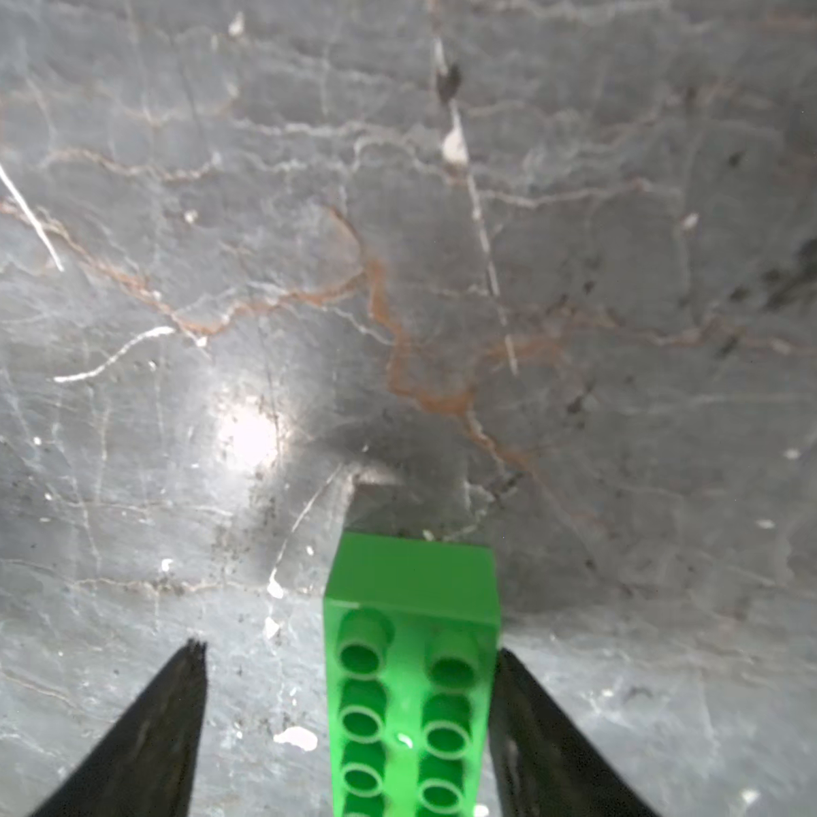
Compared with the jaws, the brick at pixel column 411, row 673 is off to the right.
